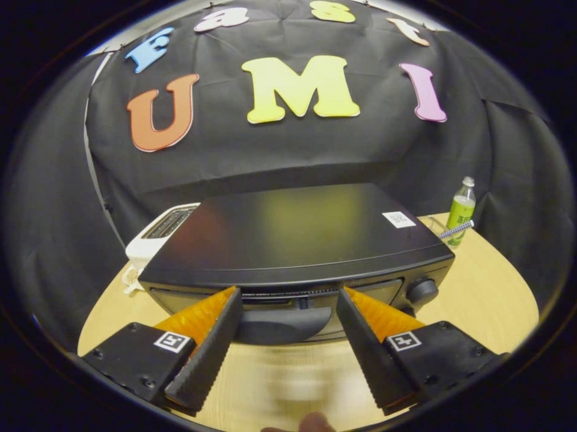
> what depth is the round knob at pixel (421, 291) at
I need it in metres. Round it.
~0.14 m.
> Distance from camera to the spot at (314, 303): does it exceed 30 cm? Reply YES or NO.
NO.
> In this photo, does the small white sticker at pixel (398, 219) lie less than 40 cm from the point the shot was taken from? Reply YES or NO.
YES.
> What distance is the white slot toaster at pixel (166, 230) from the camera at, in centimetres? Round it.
~32 cm.
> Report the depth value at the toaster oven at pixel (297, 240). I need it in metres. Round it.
~0.19 m.
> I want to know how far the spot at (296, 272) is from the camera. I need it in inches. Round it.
~6 in.
